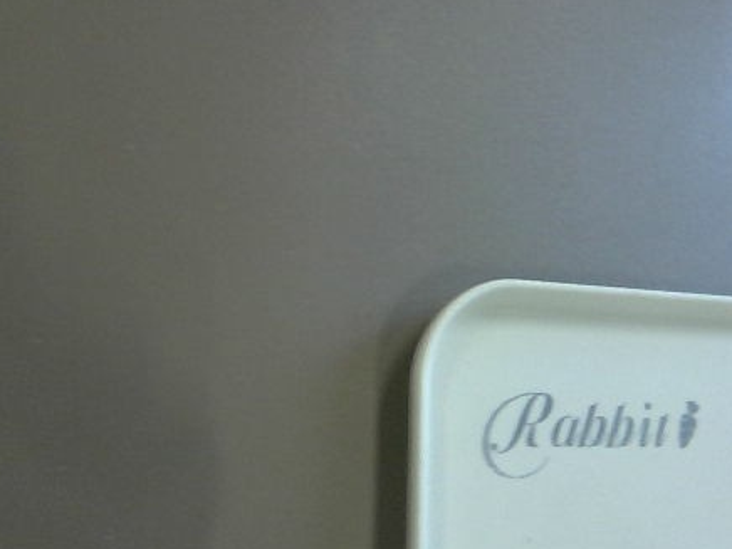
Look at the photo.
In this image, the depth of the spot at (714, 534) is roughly 28cm.
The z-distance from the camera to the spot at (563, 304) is 27cm.
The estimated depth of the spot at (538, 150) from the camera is 29cm.
